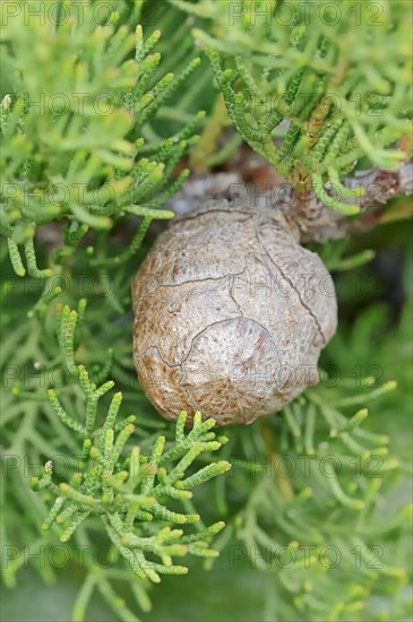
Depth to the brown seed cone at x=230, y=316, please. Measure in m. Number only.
0.179

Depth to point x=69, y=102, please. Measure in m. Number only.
0.163

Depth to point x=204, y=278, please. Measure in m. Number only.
0.181

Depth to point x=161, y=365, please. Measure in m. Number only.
0.180

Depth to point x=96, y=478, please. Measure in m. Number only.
0.174

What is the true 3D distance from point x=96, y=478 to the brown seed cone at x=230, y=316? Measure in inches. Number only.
1.1

